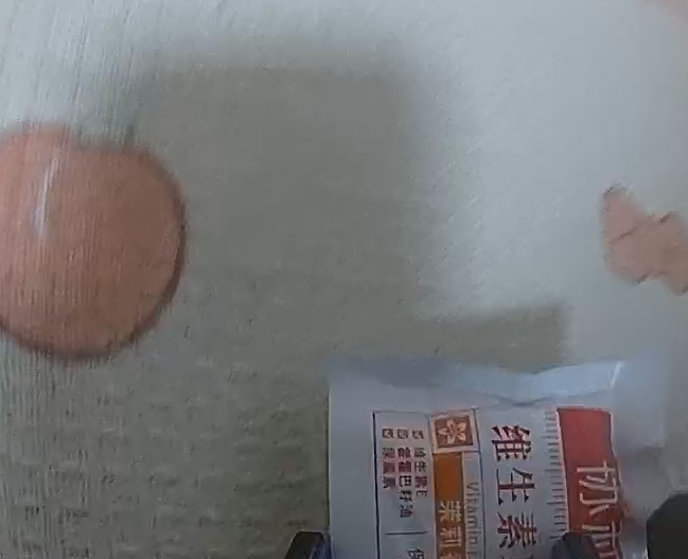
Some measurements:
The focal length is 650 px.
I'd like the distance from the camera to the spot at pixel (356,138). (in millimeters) 172 mm
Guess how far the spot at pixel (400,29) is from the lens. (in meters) 0.191 m
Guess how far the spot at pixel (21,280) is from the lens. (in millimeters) 124 mm
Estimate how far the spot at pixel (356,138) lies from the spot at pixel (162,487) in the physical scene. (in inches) 3.9 in
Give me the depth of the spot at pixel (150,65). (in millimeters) 152 mm
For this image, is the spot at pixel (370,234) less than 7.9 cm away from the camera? no
